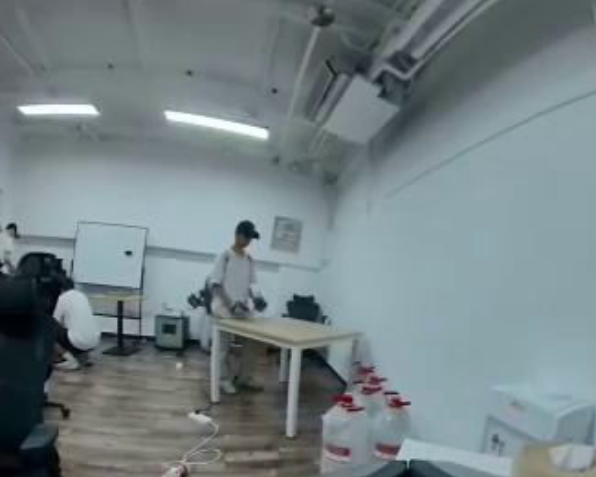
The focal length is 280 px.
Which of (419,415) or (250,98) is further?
(250,98)

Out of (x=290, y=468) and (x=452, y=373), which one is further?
(x=290, y=468)

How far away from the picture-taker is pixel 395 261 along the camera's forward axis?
2.299 metres

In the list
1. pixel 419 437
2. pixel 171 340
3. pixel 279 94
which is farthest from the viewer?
pixel 171 340

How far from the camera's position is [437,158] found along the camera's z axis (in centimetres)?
199.6

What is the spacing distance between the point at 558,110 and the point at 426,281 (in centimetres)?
131.6

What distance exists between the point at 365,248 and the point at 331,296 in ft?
4.262

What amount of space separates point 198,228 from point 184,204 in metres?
0.442

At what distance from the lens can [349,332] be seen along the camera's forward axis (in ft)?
8.177

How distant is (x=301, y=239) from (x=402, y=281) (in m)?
2.981

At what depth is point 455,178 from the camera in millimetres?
1694

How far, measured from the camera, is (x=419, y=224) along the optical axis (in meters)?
2.044

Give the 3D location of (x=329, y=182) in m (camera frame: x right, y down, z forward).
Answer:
(0.516, -0.993, 5.156)

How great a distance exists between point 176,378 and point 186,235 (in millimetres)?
2324

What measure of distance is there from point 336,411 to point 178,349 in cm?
350.0

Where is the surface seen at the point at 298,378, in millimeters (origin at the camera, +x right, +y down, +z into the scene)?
(-52, 987, 1898)

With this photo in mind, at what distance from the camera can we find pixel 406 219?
89.38 inches

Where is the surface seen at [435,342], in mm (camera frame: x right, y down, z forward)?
(835, 635, 1511)

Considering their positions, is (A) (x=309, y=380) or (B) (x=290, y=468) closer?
(B) (x=290, y=468)

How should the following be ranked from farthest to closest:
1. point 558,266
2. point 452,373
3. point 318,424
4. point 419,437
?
point 318,424
point 419,437
point 452,373
point 558,266

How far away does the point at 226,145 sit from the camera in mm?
4915

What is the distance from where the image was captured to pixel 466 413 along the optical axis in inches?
42.33

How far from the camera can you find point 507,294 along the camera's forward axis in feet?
3.414
